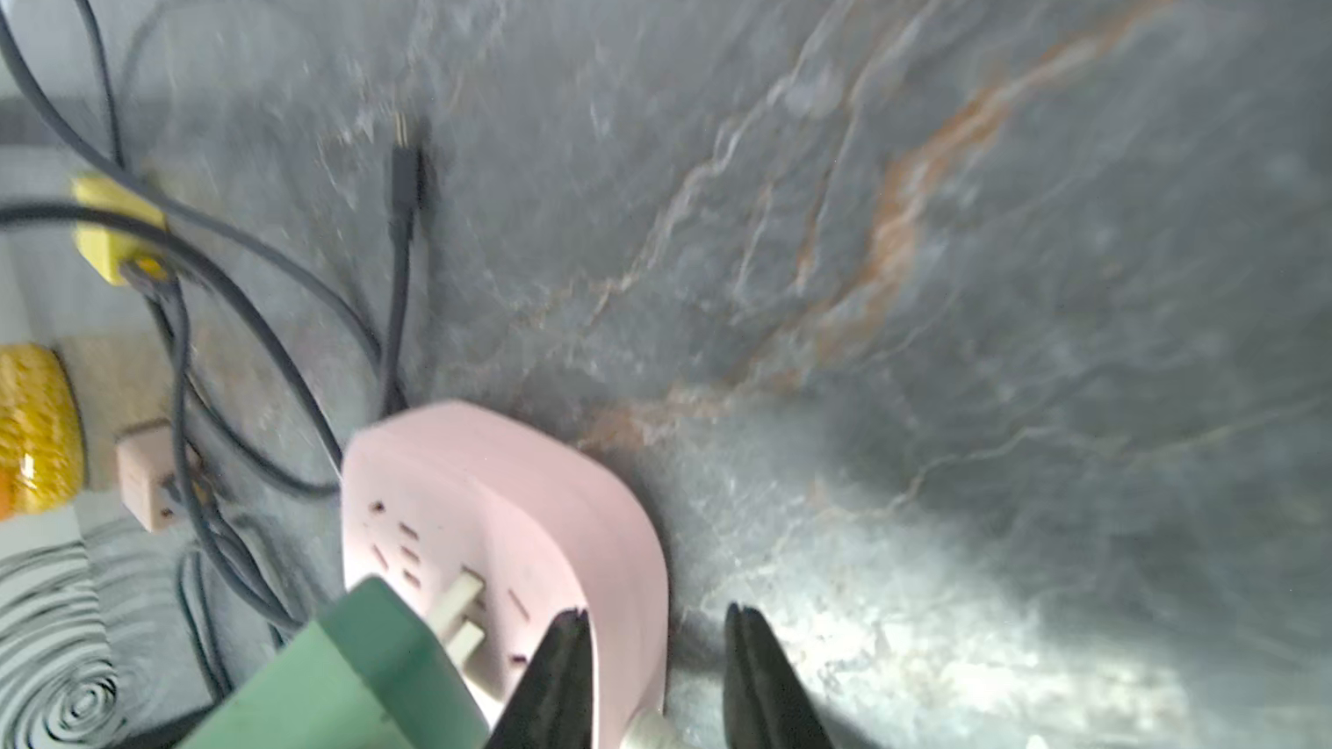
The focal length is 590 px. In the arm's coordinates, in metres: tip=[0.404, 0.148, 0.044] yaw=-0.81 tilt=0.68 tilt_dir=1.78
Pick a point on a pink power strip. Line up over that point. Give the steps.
Pink power strip: pixel (466, 493)
Going straight down, the gripper lands at: (758, 540)
Error right in the picture: about -0.057 m
Error up in the picture: about 0.006 m
Picture right, in the arm's axes = (cos(yaw), sin(yaw)) = (cos(-0.81), sin(-0.81)) = (0.689, -0.724)
Picture up, in the arm's axes = (-sin(yaw), cos(yaw)) = (0.724, 0.689)
Move = error right * picture right + error up * picture up = -0.057 * (0.689, -0.724) + 0.006 * (0.724, 0.689) = (-0.035, 0.045) m
Goal = tip + move = (0.404, 0.148) + (-0.035, 0.045) = (0.369, 0.193) m
Distance to move = sqrt((-0.035)^2 + 0.045^2) = 0.057 m
Lined up to begin with (within 0.02 m)? 0.057 >= 0.02, so no
